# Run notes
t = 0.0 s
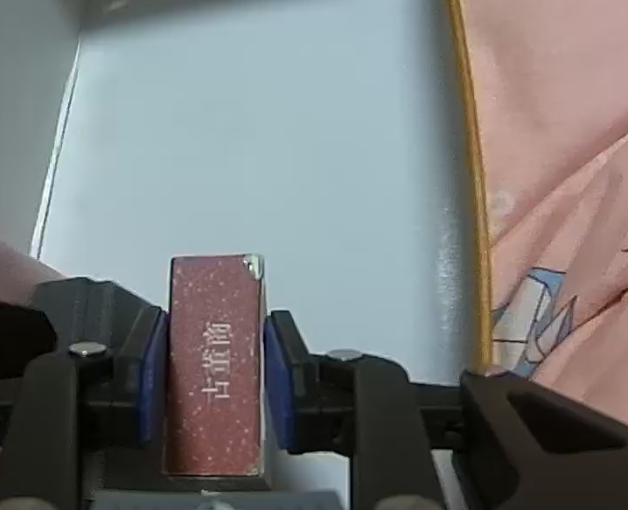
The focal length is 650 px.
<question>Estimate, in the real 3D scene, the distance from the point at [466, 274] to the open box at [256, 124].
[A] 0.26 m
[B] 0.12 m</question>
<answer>[B]</answer>
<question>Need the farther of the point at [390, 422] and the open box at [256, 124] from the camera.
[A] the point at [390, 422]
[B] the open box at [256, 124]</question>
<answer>[B]</answer>
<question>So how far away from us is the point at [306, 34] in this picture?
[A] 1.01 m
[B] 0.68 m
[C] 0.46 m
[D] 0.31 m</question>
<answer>[D]</answer>
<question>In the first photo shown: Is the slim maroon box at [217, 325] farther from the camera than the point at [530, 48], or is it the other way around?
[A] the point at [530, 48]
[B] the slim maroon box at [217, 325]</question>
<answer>[A]</answer>
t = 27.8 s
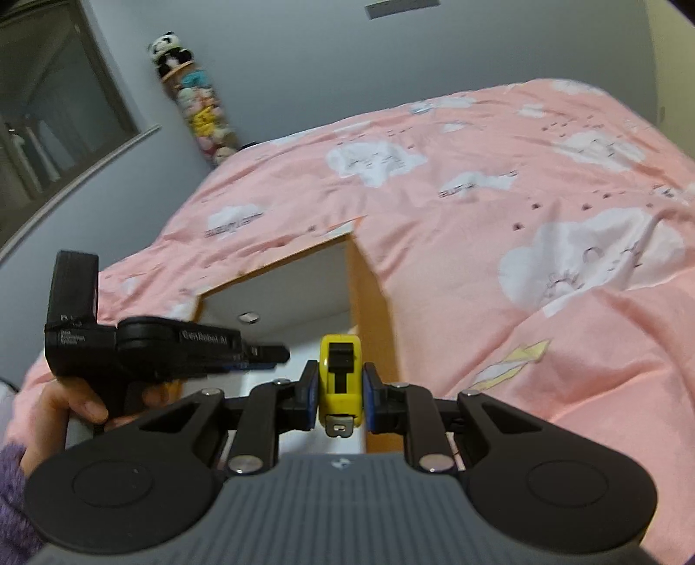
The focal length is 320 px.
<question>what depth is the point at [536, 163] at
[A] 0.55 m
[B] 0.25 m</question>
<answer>[A]</answer>
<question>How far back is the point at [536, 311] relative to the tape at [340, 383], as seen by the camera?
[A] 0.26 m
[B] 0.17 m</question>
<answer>[B]</answer>
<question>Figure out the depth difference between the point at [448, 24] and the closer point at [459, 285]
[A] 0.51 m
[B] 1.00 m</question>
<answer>[B]</answer>
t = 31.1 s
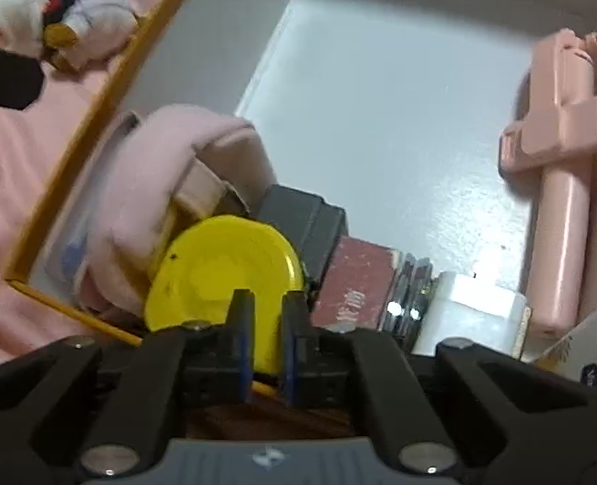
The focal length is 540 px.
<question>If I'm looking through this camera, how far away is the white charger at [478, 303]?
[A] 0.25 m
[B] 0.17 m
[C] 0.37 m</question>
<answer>[B]</answer>
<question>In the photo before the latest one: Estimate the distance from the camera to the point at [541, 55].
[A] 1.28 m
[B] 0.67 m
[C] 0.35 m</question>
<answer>[A]</answer>
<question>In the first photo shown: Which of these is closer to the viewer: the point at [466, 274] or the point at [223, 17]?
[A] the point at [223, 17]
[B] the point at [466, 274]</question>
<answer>[B]</answer>
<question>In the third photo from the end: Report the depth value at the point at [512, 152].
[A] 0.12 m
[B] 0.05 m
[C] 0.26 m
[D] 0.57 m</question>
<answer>[C]</answer>
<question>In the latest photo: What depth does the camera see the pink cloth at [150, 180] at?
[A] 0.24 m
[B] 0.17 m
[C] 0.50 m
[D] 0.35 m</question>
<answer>[B]</answer>
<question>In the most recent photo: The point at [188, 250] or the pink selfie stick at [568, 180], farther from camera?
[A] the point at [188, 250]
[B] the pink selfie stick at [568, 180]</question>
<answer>[B]</answer>
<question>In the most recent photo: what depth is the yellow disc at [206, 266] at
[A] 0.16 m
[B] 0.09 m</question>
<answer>[A]</answer>
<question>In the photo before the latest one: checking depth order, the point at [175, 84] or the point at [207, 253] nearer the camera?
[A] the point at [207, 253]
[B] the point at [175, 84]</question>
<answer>[A]</answer>
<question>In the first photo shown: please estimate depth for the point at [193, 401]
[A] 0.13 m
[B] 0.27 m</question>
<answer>[A]</answer>
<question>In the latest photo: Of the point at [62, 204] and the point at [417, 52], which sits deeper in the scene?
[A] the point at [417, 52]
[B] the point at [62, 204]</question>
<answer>[A]</answer>
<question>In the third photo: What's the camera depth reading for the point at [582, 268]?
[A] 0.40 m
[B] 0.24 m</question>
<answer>[B]</answer>
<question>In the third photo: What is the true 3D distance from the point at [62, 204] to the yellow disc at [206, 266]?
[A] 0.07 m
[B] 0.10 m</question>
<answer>[A]</answer>
